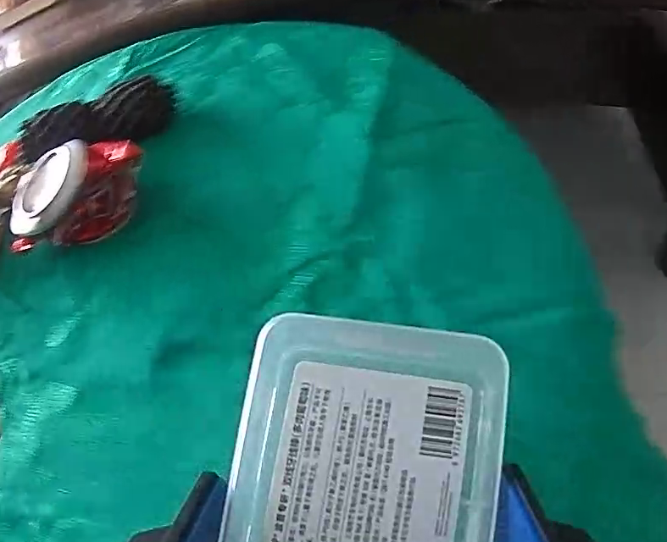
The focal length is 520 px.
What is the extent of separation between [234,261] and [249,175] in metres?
0.065

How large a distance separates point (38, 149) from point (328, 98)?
0.688 ft

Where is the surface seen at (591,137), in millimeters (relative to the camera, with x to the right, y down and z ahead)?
(484, -272, 890)

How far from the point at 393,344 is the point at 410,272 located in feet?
0.412

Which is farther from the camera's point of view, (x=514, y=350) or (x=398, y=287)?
(x=398, y=287)

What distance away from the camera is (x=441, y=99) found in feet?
1.035

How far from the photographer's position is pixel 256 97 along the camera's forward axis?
358 mm

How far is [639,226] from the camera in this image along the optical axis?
0.759 metres

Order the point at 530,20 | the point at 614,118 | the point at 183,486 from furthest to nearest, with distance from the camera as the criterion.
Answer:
the point at 614,118 → the point at 530,20 → the point at 183,486

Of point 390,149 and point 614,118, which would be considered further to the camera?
point 614,118

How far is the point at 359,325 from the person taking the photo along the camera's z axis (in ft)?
0.388

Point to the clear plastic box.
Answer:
[366, 516]

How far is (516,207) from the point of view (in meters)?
0.250

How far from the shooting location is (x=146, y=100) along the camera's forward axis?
333mm

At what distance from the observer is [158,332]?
0.247 m

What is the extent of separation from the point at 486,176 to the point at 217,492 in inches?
8.60

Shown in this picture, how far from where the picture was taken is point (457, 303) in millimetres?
223

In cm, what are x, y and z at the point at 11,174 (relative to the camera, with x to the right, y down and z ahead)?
(-23.6, -8.0, 33.0)
